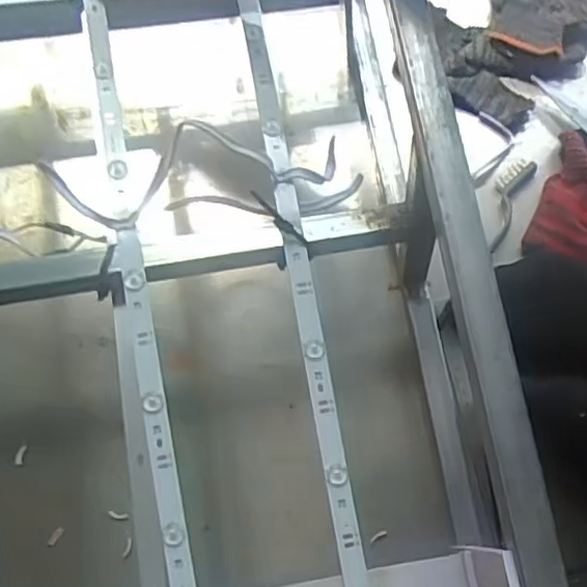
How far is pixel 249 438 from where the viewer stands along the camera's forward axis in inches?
19.17

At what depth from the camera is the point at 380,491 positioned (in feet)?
1.511

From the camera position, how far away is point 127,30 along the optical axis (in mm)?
617

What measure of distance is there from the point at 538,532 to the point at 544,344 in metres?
0.228

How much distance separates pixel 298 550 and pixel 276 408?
107 mm

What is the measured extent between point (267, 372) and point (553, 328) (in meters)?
0.222

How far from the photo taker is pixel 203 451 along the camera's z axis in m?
0.484

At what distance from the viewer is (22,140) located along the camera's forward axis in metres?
0.572

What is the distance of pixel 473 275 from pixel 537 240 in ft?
0.785

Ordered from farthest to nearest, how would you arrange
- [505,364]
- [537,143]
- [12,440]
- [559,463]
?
[537,143]
[12,440]
[559,463]
[505,364]

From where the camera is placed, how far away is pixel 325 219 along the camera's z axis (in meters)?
0.419

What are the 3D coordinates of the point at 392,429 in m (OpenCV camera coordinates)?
(0.075, 0.104, 0.476)

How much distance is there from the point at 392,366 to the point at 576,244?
18.0 cm

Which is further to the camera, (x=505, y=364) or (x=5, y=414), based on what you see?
(x=5, y=414)

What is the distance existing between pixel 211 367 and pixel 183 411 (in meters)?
0.040

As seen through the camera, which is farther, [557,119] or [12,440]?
[557,119]

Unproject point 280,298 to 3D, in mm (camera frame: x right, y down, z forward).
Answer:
(-8, 6, 533)

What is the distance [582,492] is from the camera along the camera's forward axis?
0.436 meters

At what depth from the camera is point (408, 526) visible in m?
0.450

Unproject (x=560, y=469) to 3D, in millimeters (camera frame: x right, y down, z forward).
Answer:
(197, 130, 443)

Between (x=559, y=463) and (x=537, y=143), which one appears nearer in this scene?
(x=559, y=463)

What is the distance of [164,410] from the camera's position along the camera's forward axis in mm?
388

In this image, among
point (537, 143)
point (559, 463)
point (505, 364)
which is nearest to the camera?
point (505, 364)
